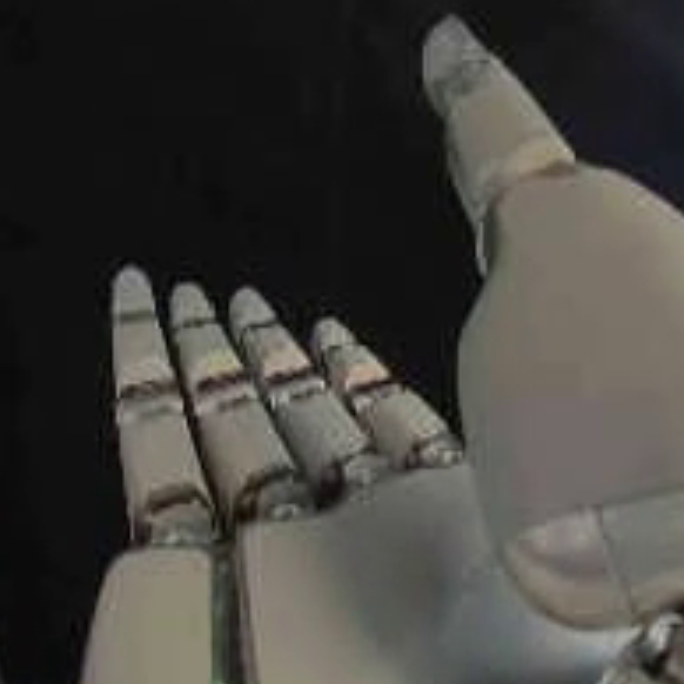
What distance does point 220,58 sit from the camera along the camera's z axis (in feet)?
1.763

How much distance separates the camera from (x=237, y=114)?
1.800 feet

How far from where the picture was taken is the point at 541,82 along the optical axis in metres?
0.599

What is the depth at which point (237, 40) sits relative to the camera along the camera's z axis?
0.537 meters

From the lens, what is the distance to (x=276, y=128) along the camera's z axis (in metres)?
0.553

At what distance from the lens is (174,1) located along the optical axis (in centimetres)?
51.7
